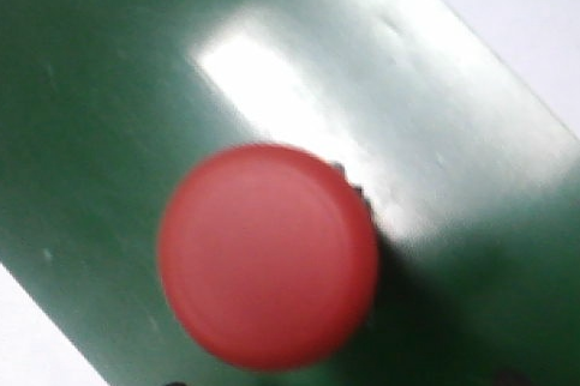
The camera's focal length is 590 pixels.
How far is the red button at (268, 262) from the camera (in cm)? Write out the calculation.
Actual size ≈ 4.1 cm
Opposite edges: (268, 145), (268, 369)
Apparent size = 369 - 145 = 224 px
Distance from the camera = focal length × actual size / apparent size = 590 × 4.1 / 224 = 10.8 cm
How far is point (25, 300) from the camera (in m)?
0.259
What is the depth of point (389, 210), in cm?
17.2
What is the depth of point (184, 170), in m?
0.179
